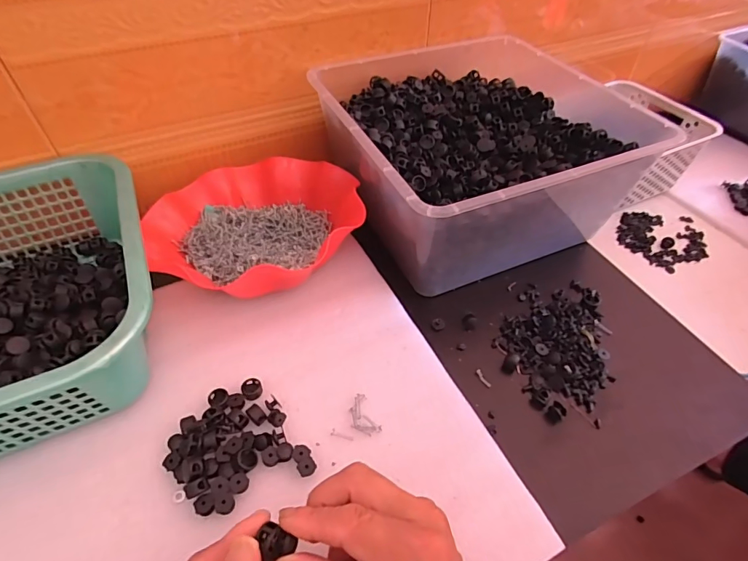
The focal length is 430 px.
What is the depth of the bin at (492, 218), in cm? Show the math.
Edge pixels: (379, 237), (682, 130)
Actual span ≈ 37.4 cm
Span in the image = √((682 − 379)² + (237 − 130)²) = 321 px
Depth = focal length × actual span ÷ span in the image = 430 × 37.4 ÷ 321 = 50.1 cm
